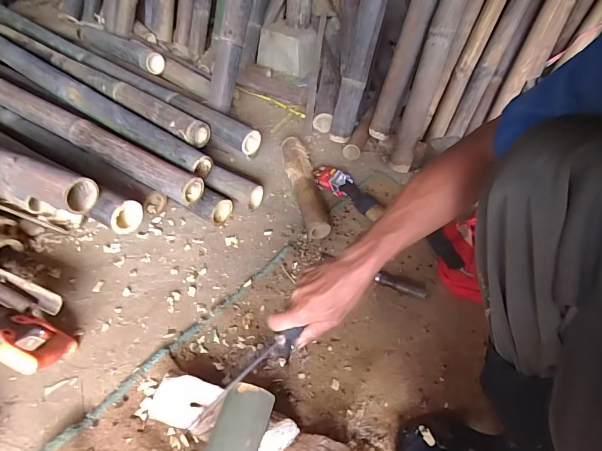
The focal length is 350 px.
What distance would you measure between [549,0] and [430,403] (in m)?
1.075

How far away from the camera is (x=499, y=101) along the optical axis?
1.022m

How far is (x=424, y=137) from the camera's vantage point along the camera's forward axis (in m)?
1.098

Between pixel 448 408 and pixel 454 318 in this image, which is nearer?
pixel 448 408

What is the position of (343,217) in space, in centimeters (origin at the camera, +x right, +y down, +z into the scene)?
(10.6, -2.0, 87.7)

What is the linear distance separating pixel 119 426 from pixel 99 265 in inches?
13.35

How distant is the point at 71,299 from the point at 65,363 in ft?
0.411

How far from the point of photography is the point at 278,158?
1.036 m

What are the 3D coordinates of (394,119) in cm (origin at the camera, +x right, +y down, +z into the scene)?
(27.0, -30.4, 100.7)

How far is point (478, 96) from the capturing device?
1.047 metres

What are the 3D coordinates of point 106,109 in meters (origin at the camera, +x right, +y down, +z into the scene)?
(-0.505, -0.301, 0.911)

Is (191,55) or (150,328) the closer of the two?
(150,328)

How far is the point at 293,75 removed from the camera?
4.452ft

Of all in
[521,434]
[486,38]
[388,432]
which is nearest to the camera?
[521,434]

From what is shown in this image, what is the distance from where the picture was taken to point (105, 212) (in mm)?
675

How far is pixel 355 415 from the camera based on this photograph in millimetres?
562

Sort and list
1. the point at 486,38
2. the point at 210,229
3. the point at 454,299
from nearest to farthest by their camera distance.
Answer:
1. the point at 454,299
2. the point at 210,229
3. the point at 486,38

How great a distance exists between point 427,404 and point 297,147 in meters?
0.672

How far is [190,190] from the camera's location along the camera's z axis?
0.773 metres

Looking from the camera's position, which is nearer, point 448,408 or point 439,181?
point 439,181

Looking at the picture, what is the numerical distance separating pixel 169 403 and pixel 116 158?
0.549 meters

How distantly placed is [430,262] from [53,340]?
2.417 ft

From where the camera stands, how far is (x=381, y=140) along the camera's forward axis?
1050mm
